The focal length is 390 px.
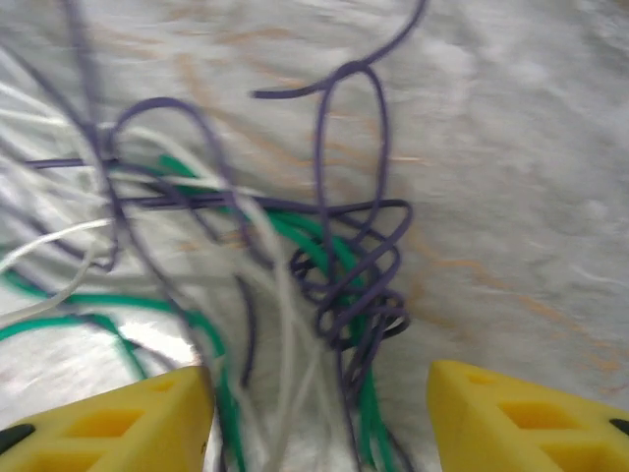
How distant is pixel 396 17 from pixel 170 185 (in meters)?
0.072

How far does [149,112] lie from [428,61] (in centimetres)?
7.4

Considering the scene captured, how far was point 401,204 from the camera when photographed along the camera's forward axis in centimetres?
9.8

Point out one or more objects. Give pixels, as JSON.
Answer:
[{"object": "cables", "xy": [344, 285]}]

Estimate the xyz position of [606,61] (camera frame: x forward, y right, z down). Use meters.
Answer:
(0.090, 0.069, -0.042)

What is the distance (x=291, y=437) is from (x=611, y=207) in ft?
0.335

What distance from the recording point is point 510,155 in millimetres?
94

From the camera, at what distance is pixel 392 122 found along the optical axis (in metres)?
0.097

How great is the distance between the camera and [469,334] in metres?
0.099

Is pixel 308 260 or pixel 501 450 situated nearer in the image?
pixel 501 450

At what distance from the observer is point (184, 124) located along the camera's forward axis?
0.102 metres

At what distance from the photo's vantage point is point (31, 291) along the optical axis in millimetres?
111

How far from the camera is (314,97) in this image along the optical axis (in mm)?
98

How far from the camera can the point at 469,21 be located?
9.3 cm

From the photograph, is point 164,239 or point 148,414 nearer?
point 148,414

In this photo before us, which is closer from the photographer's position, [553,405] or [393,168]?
[553,405]

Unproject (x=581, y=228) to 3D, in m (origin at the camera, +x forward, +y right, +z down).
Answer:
(0.094, 0.066, -0.002)

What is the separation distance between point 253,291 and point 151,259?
0.098 ft
